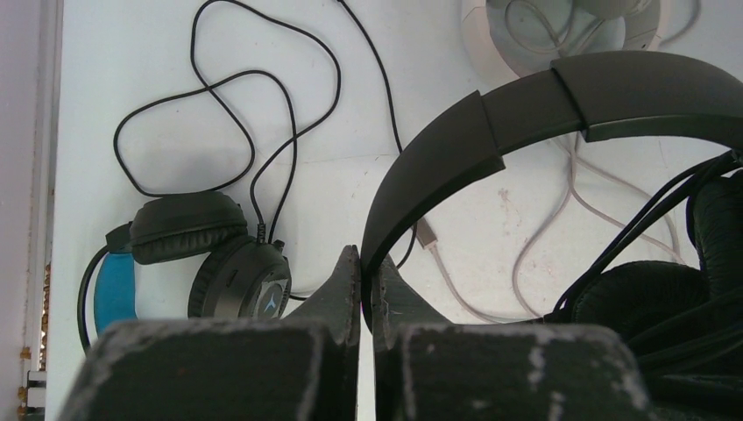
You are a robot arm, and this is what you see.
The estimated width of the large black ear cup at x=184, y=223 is 5.4 cm.
